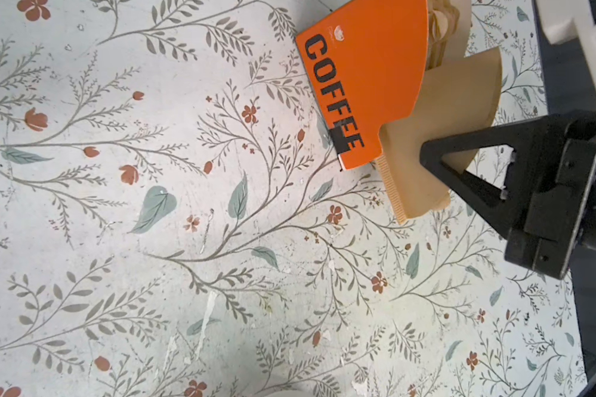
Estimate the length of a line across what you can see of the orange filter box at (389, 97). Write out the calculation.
Actual size ≈ 12.9 cm
Edges: (325, 122), (500, 55)
Size in pixels = √((500 - 325)² + (122 - 55)²) = 187 px
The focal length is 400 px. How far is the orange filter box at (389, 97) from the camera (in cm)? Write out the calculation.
Distance from the camera = focal length · actual size / size in pixels = 400 · 12.9 / 187 = 27.6 cm
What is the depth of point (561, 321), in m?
0.543
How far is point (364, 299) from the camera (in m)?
0.351
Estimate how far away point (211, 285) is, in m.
0.274
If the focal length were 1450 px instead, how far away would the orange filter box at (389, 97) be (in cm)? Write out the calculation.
Distance from the camera = focal length · actual size / size in pixels = 1450 · 12.9 / 187 = 100.0 cm
